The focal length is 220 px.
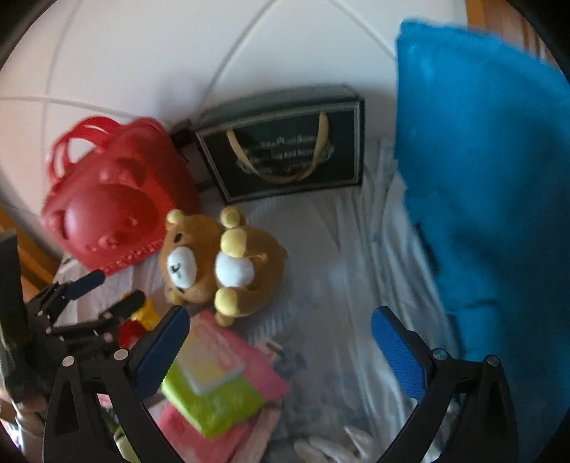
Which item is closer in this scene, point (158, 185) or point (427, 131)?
point (427, 131)

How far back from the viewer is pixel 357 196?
1.161 ft

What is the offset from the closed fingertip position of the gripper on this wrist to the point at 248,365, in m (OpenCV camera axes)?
(-0.035, 0.095, 0.076)

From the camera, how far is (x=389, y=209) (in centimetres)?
31.6

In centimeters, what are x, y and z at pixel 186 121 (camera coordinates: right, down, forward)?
(-17.2, -22.1, 33.2)

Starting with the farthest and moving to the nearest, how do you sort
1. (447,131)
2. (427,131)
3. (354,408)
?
(354,408)
(427,131)
(447,131)

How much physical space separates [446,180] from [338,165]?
0.199 meters

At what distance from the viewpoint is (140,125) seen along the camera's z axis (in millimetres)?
248

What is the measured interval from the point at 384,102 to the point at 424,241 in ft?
1.104

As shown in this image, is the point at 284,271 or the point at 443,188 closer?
the point at 443,188

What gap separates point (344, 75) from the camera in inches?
13.15

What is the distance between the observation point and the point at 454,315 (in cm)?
19.5

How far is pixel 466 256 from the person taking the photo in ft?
0.432

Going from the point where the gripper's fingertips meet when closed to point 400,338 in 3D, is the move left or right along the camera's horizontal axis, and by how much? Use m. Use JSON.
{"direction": "right", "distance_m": 0.049}

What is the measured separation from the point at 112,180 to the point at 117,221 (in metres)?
0.062

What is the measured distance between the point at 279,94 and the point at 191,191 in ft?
0.757

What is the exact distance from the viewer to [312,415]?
0.183 m

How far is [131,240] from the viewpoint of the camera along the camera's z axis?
0.913 feet

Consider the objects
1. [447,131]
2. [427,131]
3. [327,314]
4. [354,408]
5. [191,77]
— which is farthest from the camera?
[191,77]

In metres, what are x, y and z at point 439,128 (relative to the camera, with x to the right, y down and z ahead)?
(0.131, -0.094, 0.128)

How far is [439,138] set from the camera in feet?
0.437

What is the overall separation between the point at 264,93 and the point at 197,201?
23.4 centimetres

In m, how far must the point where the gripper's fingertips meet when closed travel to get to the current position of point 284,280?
0.165

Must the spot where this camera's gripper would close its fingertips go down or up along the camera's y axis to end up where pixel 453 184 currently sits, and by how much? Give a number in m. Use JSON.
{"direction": "up", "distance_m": 0.083}

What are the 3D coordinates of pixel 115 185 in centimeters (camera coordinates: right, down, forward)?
(-21.5, -7.3, 22.0)

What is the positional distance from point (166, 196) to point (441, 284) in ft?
1.279
